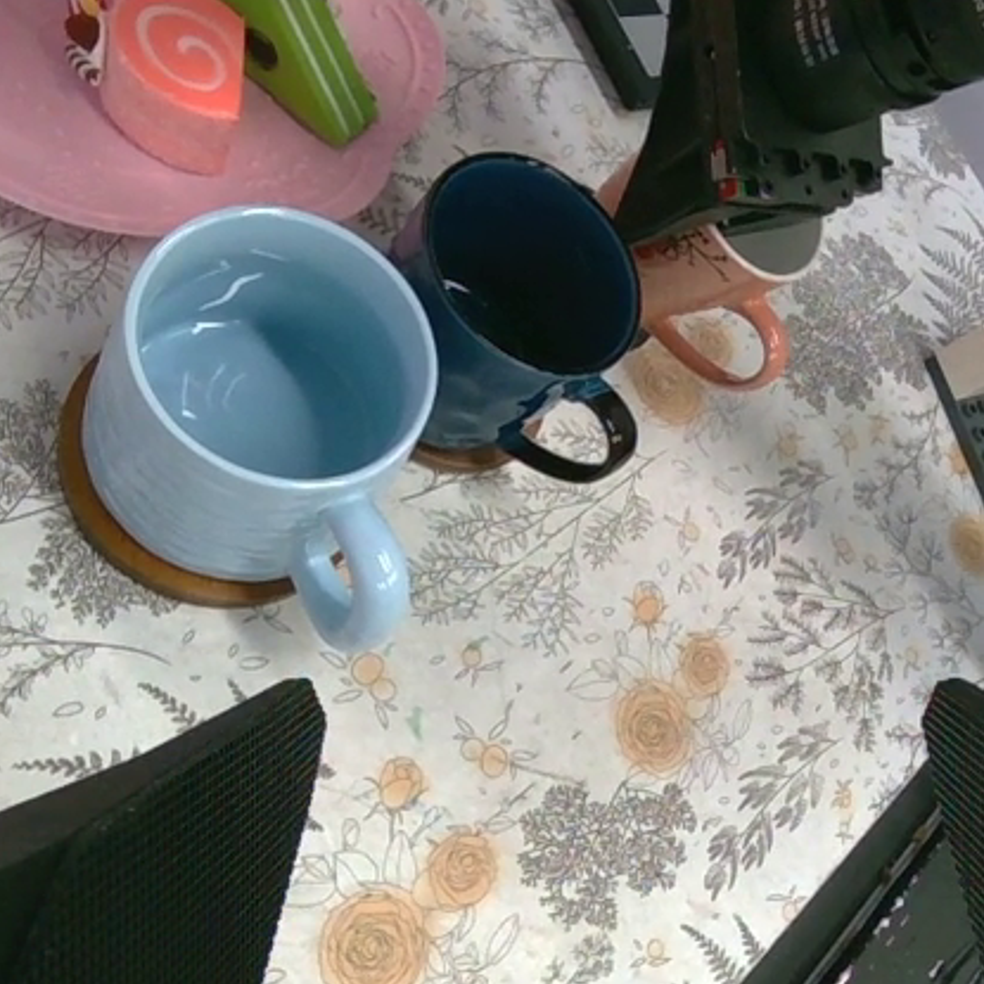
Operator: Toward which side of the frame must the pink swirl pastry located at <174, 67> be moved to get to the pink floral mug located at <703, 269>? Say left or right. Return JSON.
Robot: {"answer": "right"}
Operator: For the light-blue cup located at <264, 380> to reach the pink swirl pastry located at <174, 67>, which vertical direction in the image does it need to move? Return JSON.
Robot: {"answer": "up"}
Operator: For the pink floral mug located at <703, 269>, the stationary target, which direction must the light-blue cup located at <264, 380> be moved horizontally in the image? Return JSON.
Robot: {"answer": "right"}
